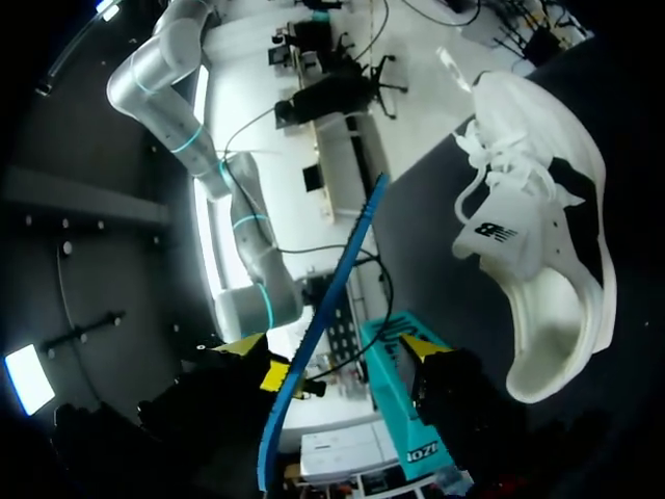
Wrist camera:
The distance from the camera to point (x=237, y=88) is 284 cm.
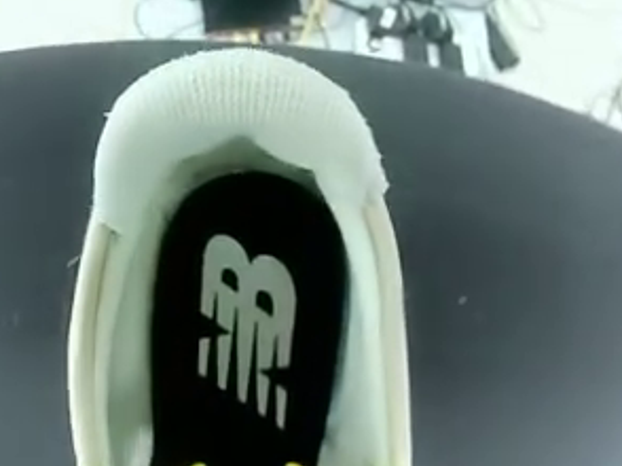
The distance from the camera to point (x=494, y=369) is 19 cm.
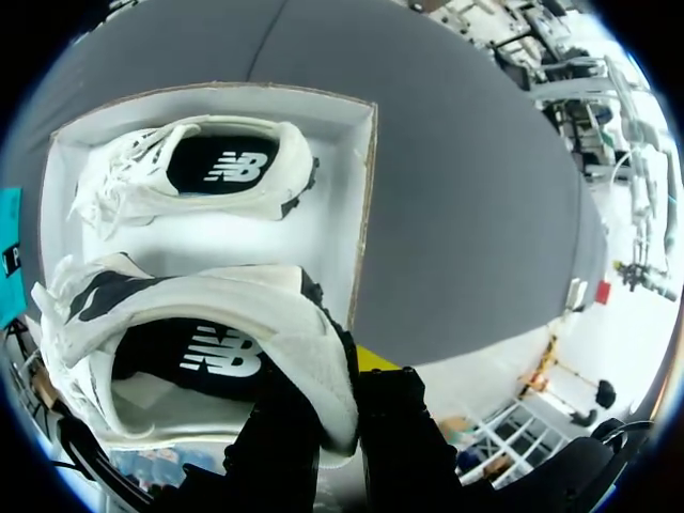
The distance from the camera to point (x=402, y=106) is 25 cm.
